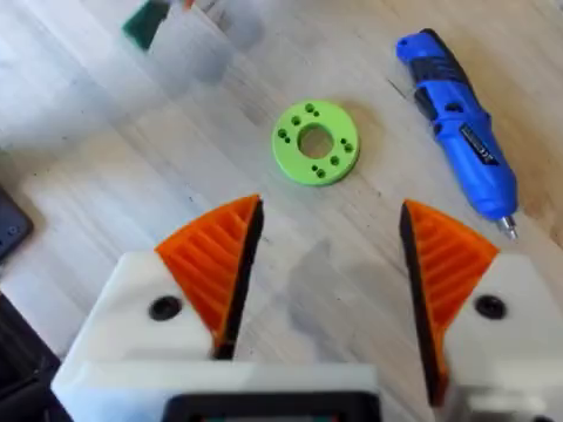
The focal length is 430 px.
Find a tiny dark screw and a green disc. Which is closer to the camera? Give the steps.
Tiny dark screw: pixel (165, 306), depth: about 14.3 cm
Green disc: pixel (314, 171), depth: about 43.2 cm
Depths: 14.3 < 43.2
Closer to the camera: tiny dark screw
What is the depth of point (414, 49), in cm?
42.9
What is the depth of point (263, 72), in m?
0.465
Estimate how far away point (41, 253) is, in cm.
45.5
